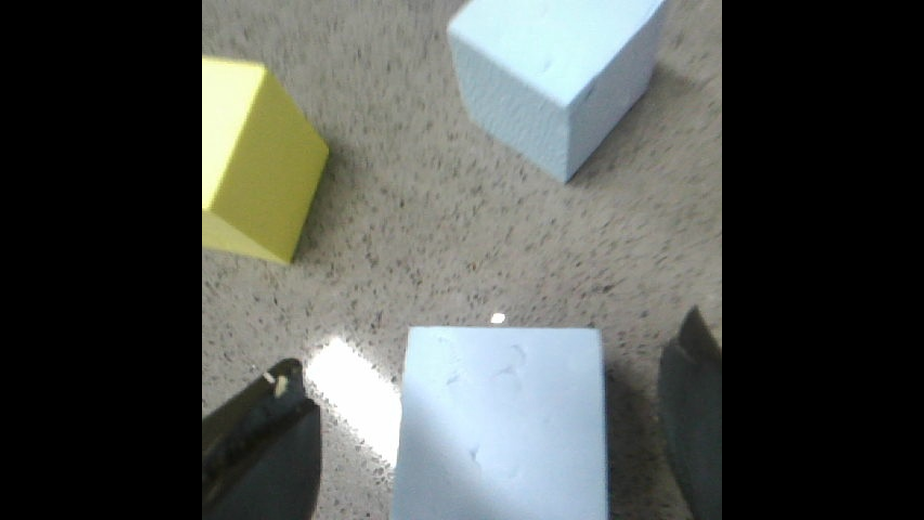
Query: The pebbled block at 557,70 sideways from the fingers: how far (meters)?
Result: 0.026 to the right
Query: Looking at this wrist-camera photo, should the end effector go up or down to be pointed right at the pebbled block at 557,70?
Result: up
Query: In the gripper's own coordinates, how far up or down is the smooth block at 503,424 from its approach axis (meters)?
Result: 0.028 down
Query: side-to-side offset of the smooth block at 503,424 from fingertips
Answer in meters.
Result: 0.006 to the right
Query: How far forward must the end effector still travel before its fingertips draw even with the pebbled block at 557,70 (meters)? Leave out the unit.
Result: 0.100
